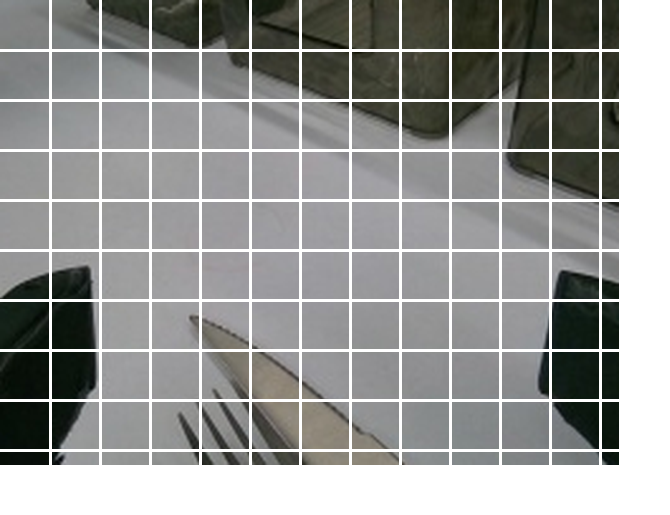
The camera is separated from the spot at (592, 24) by 17.8 centimetres.
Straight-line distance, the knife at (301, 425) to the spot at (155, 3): 30.0 centimetres.
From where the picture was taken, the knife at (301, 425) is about 15.4 centimetres away.
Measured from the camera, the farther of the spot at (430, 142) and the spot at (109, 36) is the spot at (109, 36).
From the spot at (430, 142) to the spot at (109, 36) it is 25.6 centimetres.
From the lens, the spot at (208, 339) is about 18.0 centimetres away.
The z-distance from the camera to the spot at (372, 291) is 18.9 centimetres.
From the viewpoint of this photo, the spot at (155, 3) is 35.2 centimetres away.
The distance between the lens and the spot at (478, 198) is 21.9 centimetres.
